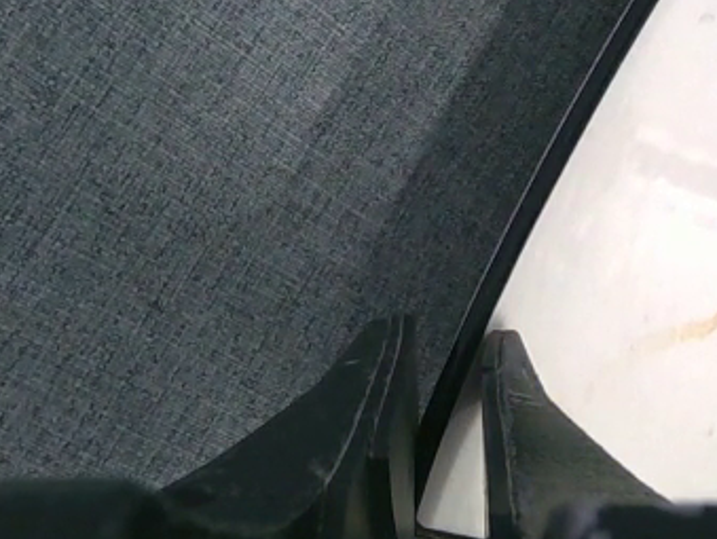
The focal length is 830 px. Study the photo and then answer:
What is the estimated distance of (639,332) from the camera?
202mm

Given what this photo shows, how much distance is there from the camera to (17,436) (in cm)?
16.2

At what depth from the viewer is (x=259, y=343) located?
176mm

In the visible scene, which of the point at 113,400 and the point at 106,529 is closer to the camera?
the point at 106,529

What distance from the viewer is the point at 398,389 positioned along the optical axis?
113 millimetres

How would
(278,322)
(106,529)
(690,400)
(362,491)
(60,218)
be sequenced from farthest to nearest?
(690,400) > (278,322) > (60,218) > (362,491) > (106,529)

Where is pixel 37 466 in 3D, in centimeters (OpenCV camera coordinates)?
(-5.9, 3.6, 16.3)

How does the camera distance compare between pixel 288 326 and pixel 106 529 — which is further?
pixel 288 326

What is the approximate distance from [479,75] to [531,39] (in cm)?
1.6

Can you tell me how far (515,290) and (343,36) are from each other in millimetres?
65

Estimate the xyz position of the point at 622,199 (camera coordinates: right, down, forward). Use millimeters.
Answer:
(62, -16, 188)

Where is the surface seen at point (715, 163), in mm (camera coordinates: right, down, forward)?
(89, -26, 196)

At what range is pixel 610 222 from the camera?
0.616 feet

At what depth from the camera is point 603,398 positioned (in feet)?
0.669

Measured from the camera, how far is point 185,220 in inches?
6.54

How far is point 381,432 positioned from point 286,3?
10.0 cm

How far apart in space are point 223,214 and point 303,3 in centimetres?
4.5

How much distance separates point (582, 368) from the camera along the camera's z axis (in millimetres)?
198

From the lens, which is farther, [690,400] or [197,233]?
[690,400]

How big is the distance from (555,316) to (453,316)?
0.024 meters

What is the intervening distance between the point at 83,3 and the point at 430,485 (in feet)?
0.363

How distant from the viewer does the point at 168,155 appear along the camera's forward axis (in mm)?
162

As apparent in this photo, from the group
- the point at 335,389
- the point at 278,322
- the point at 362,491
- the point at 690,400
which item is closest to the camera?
the point at 362,491
